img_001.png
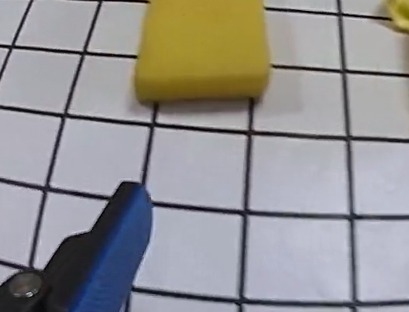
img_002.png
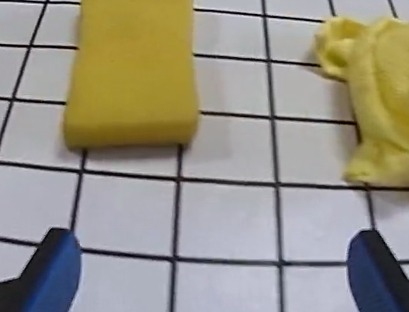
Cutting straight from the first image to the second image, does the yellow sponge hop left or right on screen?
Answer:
Left
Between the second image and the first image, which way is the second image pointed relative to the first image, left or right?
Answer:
Right
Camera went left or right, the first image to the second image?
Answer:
Right
